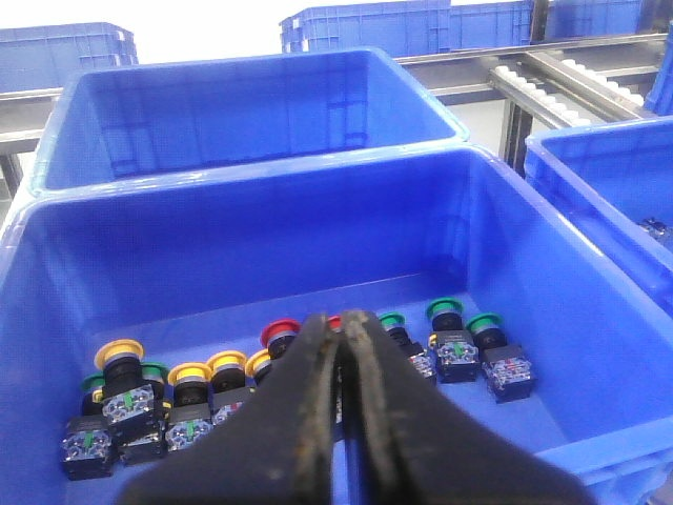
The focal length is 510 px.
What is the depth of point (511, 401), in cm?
45.9
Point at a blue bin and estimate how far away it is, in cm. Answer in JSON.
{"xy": [139, 123], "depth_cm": 73.9}
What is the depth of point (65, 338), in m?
0.454
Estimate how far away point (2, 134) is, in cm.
100.8
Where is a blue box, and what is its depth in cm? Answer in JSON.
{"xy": [40, 57], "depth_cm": 130.8}
